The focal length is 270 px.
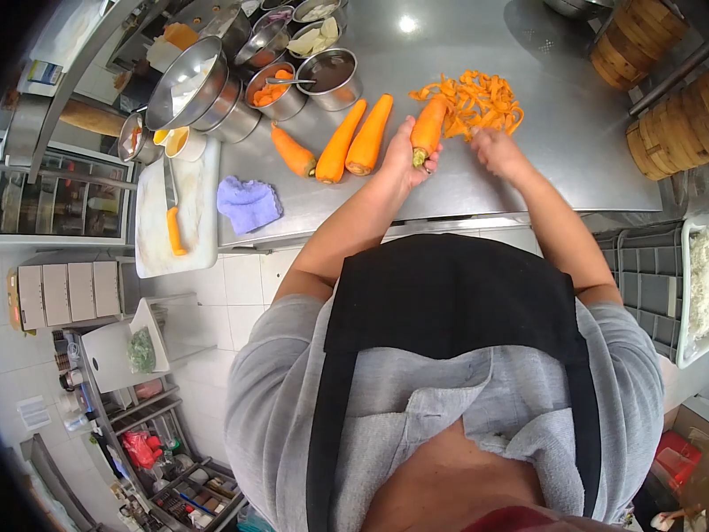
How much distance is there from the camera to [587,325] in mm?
157

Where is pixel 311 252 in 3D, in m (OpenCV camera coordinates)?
(-0.058, -0.018, 0.366)

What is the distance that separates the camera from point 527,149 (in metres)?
0.401

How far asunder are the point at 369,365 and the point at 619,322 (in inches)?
9.25

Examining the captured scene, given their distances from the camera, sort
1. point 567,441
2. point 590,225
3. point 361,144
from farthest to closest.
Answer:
1. point 590,225
2. point 361,144
3. point 567,441

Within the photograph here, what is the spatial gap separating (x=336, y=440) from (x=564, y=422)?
140 mm

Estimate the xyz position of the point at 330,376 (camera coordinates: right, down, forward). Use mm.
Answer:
(-17, 73, 170)

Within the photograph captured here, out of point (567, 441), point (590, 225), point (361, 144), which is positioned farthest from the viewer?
point (590, 225)

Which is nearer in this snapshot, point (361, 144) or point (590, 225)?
point (361, 144)

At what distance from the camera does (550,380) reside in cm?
13.6

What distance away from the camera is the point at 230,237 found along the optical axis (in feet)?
1.892

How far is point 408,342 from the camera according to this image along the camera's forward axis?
0.176 metres

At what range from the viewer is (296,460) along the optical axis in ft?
0.439

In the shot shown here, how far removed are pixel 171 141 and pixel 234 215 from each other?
32.5 centimetres

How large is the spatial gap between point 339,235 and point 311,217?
17.1 centimetres

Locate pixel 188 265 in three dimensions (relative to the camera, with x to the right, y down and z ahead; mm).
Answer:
(-414, -1, 585)

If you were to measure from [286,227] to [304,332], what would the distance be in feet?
1.125

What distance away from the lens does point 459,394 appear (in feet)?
0.431

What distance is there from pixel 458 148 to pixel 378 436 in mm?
488

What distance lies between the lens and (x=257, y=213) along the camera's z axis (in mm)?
522

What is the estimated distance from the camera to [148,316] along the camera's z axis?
3.984ft

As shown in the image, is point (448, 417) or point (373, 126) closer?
point (448, 417)

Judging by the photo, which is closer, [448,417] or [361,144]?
[448,417]
